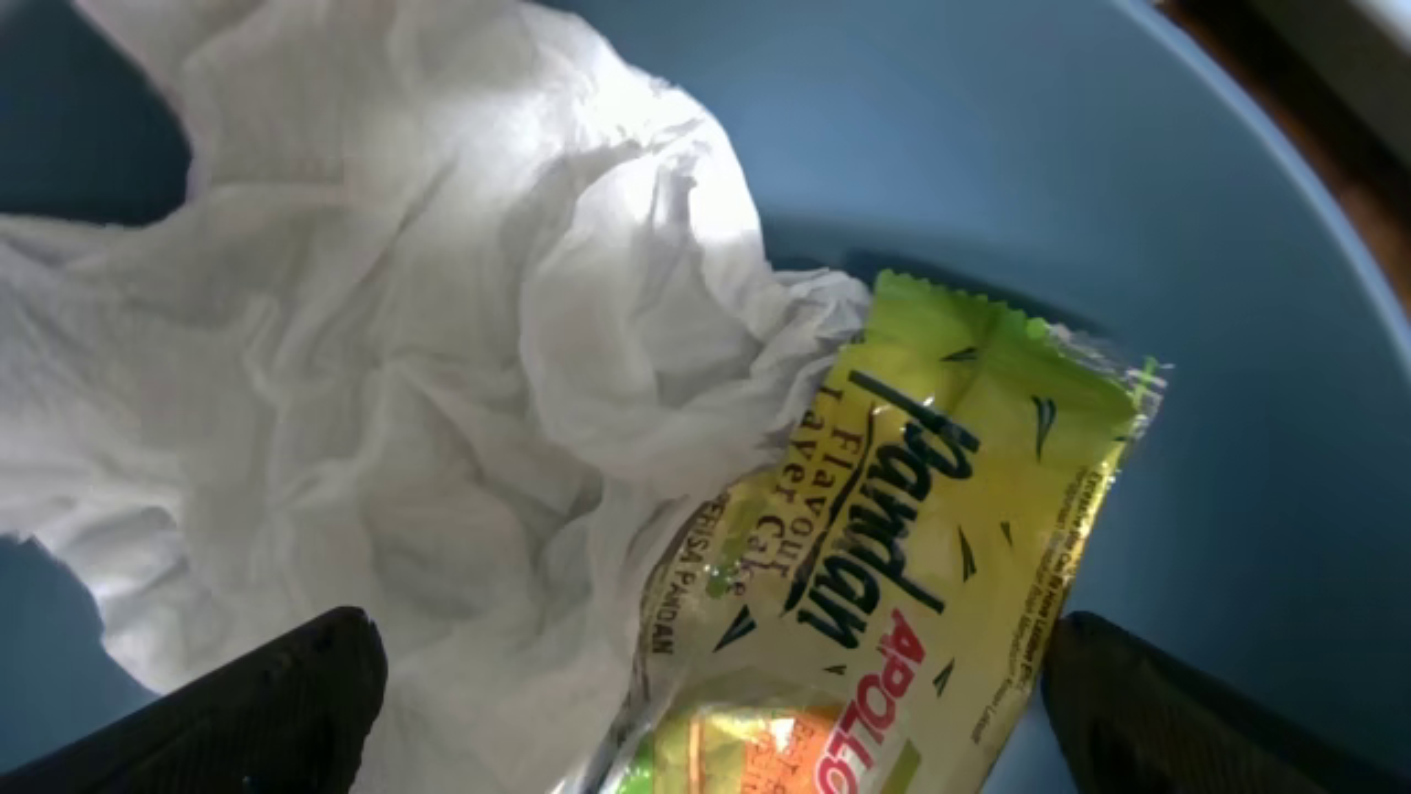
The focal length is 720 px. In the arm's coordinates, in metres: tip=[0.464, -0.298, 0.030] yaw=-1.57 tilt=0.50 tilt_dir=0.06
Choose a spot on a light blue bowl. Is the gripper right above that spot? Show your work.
Light blue bowl: at (1010, 144)
Spot straight below the gripper: (705, 629)
Error right in the picture ≈ 0.039 m
Error up in the picture ≈ 0.067 m
Picture right, in the arm's axes = (cos(yaw), sin(yaw)) = (cos(-1.57), sin(-1.57)) = (0.001, -1.000)
Picture up, in the arm's axes = (-sin(yaw), cos(yaw)) = (1.000, 0.001)
Move = error right × picture right + error up × picture up = 0.039 × (0.001, -1.000) + 0.067 × (1.000, 0.001) = (0.067, -0.039) m
Goal = tip + move = (0.464, -0.298) + (0.067, -0.039) = (0.531, -0.337) m
Distance to move = √(0.067² + (-0.039)²) = 0.078 m
Lined up (within 0.02 m)? 0.078 ≥ 0.02, so no
